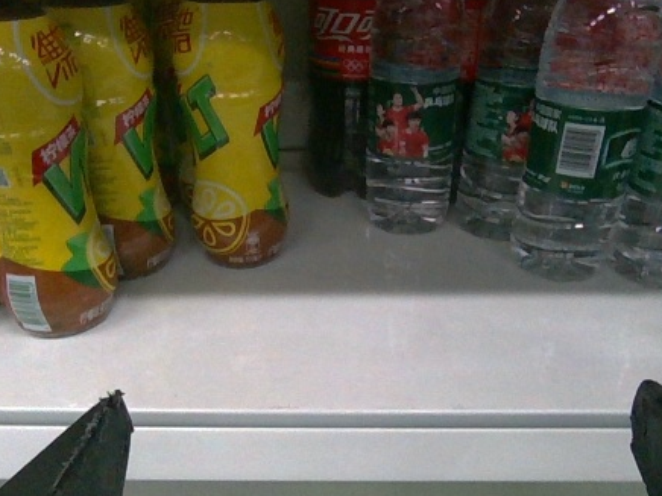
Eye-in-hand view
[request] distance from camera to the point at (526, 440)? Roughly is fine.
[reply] approximately 30 centimetres
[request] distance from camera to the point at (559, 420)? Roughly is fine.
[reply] approximately 30 centimetres
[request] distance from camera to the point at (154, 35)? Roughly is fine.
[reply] approximately 37 centimetres
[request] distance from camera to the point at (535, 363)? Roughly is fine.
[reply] approximately 34 centimetres
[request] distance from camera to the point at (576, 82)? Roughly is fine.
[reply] approximately 36 centimetres
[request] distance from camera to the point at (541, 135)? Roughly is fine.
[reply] approximately 38 centimetres
